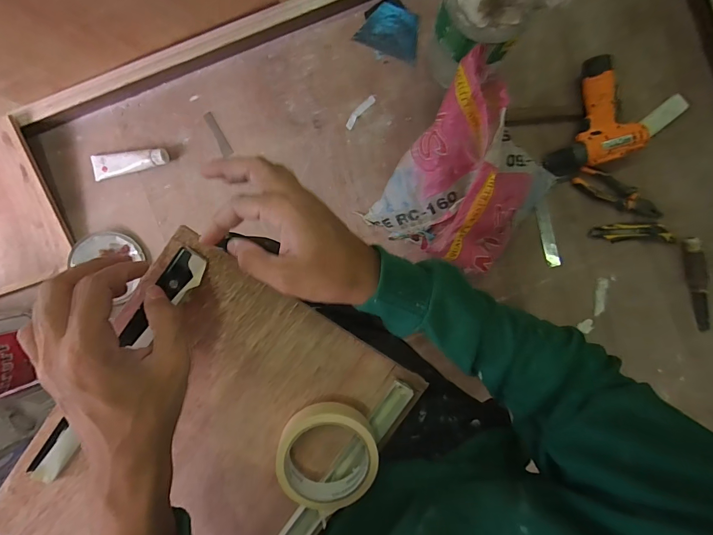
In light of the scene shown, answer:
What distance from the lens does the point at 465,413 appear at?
0.425 meters

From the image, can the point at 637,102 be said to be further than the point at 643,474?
Yes

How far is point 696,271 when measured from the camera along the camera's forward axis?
72.2 cm

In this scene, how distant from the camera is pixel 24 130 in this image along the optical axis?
2.400 feet

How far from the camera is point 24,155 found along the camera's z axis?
2.391 ft

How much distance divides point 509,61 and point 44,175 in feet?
3.260

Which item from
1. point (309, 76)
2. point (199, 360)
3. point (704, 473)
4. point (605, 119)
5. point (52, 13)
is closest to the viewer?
point (704, 473)

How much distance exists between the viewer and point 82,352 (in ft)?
0.750

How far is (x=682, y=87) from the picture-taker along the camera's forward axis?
2.390 feet

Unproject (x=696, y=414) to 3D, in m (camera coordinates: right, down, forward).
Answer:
(0.770, 0.333, 0.833)

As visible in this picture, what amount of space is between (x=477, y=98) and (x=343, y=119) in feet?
0.939

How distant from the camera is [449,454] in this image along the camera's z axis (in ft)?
1.270

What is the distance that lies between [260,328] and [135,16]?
24.42 inches

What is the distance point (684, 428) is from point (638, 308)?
63.5 cm

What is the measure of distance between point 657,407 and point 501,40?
0.540 meters

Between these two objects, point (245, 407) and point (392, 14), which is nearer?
point (245, 407)

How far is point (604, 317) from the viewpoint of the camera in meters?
0.782

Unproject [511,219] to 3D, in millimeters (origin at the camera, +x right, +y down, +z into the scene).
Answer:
(298, -92, 708)

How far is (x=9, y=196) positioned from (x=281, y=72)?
597 mm

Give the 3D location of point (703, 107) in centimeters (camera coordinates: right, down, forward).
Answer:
(66.7, -30.8, 70.8)

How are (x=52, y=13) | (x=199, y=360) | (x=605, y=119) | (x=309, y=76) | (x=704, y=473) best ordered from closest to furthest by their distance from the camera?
1. (x=704, y=473)
2. (x=199, y=360)
3. (x=52, y=13)
4. (x=605, y=119)
5. (x=309, y=76)

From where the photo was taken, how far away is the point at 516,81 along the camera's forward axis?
768mm

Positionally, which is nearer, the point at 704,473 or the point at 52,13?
the point at 704,473
